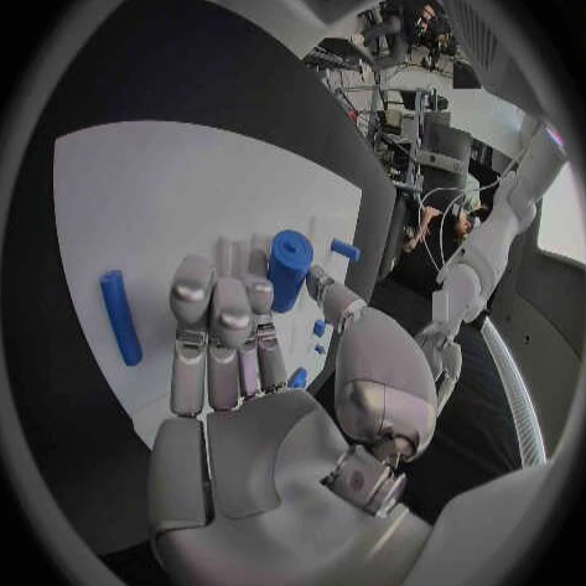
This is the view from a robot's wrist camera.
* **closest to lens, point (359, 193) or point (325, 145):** point (325, 145)
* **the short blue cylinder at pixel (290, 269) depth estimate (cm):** 13
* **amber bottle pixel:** not in view
